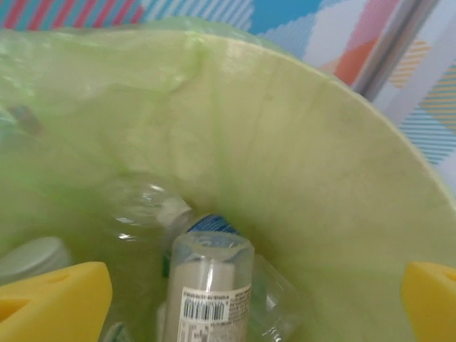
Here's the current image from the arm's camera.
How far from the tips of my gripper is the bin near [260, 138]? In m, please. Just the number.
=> 0.139
